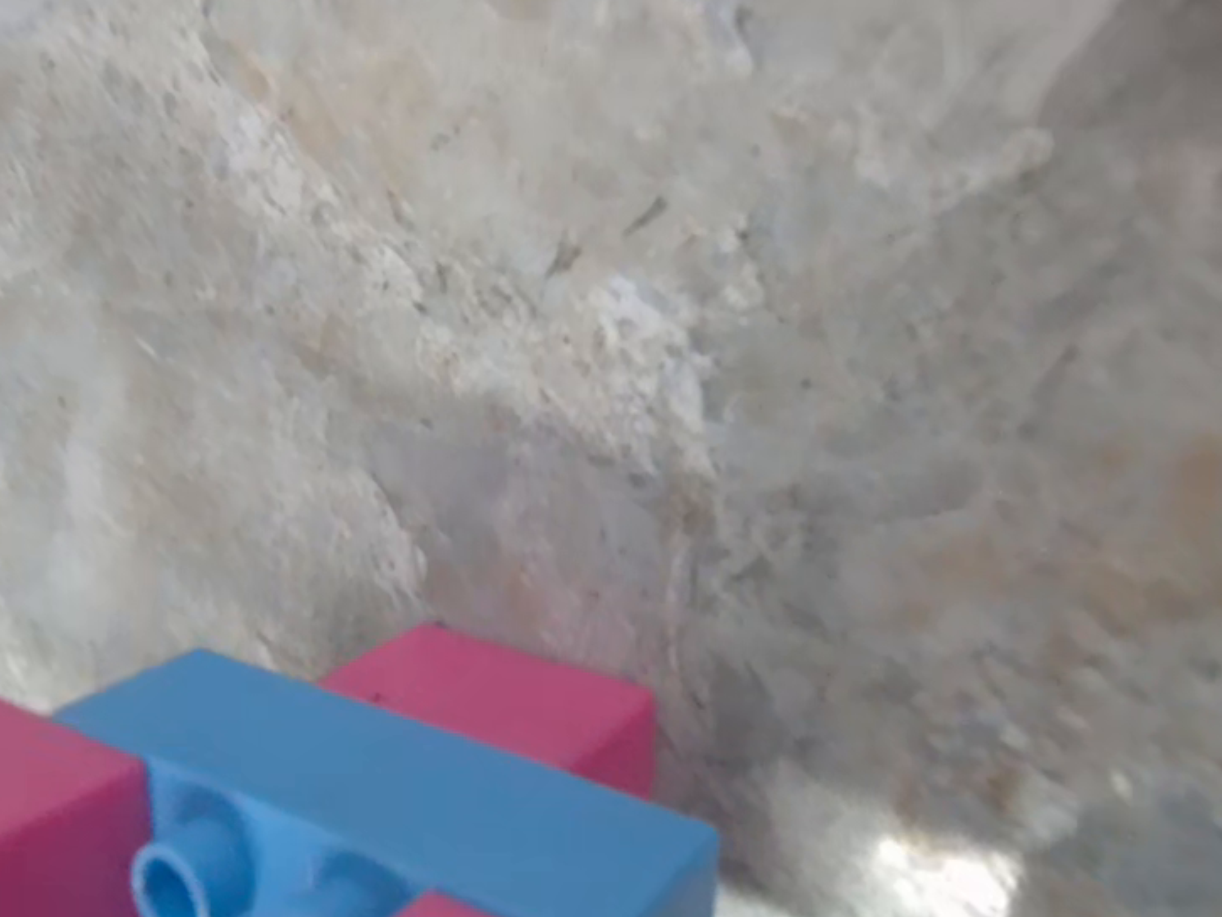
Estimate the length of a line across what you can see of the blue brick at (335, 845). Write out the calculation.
Physical size ≈ 4.5 cm
Edges: (134, 874), (645, 801)
Size in the image = √((645 - 134)² + (874 - 801)²) = 516 px
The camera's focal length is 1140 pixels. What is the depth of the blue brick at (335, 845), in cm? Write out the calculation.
Distance = focal length · physical size / size in the image = 1140 · 4.5 / 516 = 9.9 cm
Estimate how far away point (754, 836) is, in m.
0.116
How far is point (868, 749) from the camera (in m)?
0.107
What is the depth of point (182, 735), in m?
0.105
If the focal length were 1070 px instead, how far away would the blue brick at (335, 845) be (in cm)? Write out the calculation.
Distance = focal length · physical size / size in the image = 1070 · 4.5 / 516 = 9.3 cm
